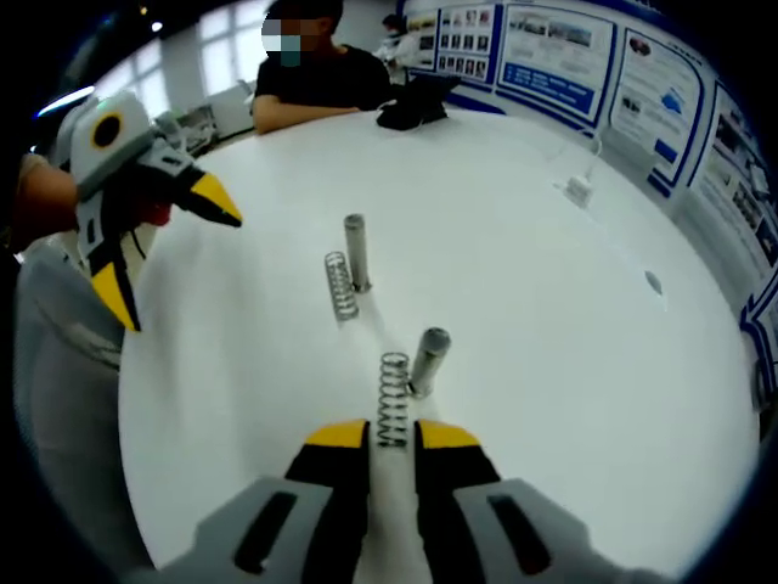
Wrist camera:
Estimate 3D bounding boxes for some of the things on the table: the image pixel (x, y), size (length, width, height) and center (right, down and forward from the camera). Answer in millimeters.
1. metal cylinder pin: [434, 343]; [11, 11, 59]; [16, 37, 114] mm
2. metal cylinder pin: [354, 224]; [12, 10, 58]; [-19, -21, 160] mm

